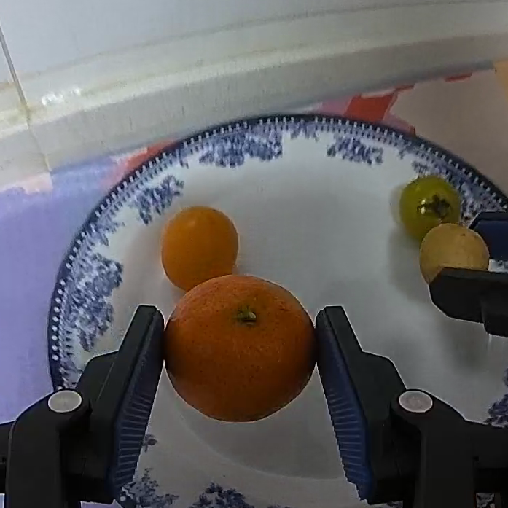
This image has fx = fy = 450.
gripper aperture needed for the small orange citrus at (237, 338), in centimetres?
Answer:
3.7
